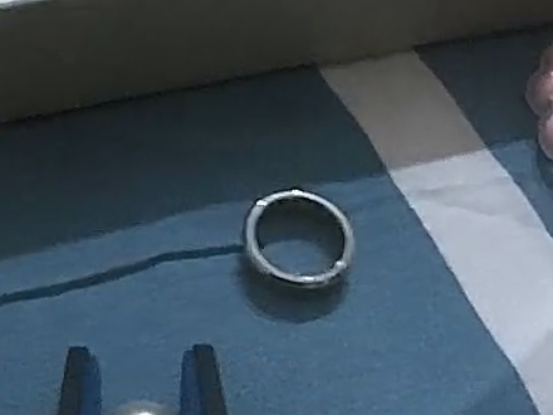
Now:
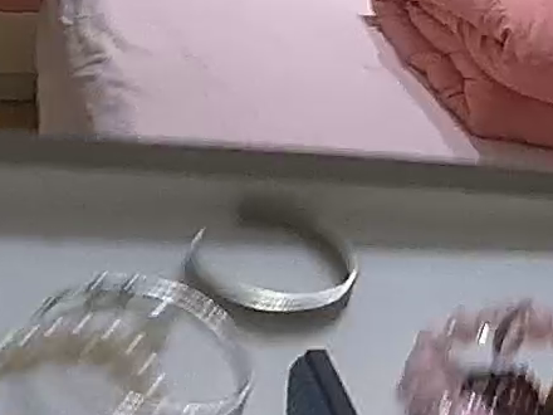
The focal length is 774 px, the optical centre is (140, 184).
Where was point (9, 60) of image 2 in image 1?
out of view
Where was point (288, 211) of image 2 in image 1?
out of view
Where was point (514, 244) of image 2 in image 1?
out of view
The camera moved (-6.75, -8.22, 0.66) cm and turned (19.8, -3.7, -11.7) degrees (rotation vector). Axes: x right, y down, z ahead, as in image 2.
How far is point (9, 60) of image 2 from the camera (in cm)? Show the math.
Match in image 1: out of view, so can't triangulate
Depth by eye ≈ 190.4 cm
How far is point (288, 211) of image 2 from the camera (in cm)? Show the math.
Match in image 1: out of view, so can't triangulate
Depth by eye ≈ 31.9 cm
